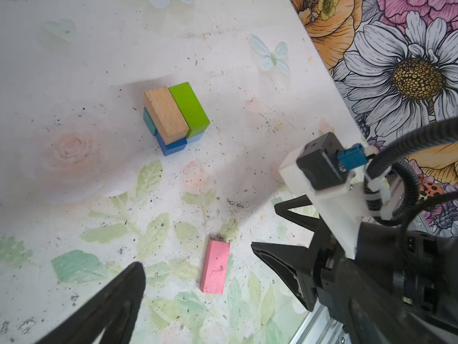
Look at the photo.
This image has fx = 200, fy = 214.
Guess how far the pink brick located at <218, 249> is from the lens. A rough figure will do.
28 centimeters
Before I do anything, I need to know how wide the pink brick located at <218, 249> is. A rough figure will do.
3 centimeters
